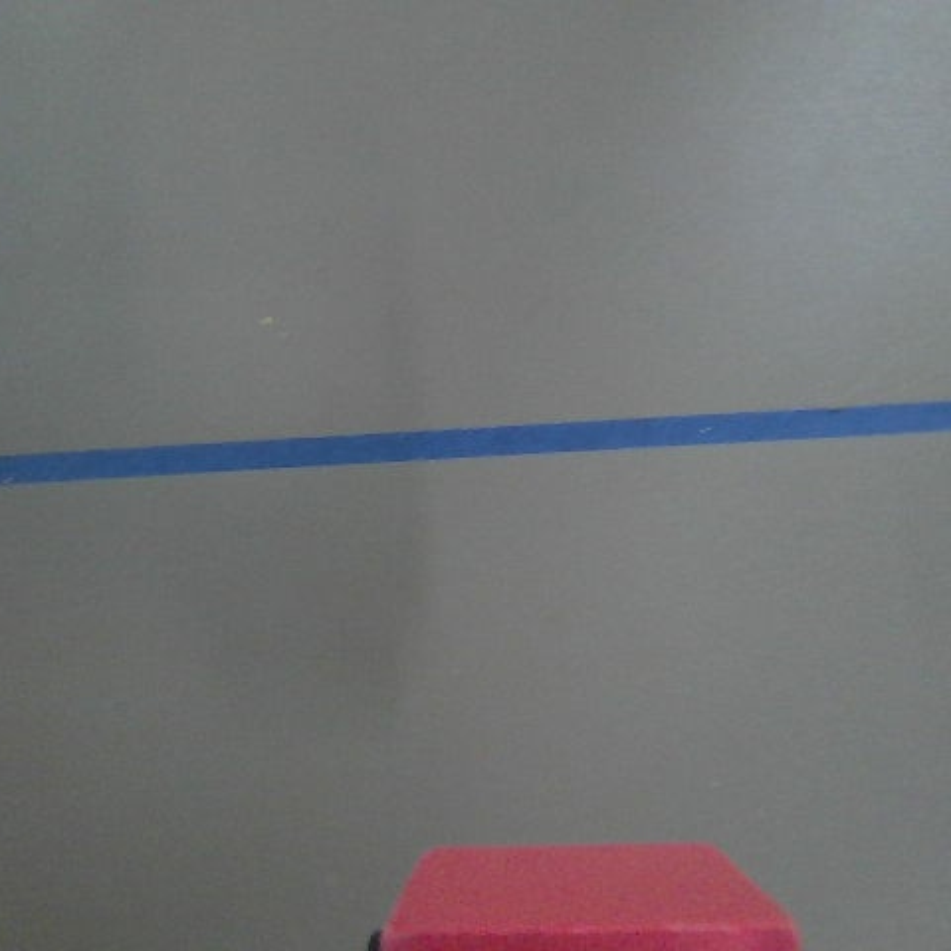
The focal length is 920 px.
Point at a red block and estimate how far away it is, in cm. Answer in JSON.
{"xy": [539, 896], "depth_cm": 13.3}
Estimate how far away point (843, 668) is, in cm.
29.3
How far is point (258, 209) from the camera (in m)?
0.326
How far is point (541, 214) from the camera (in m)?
0.320
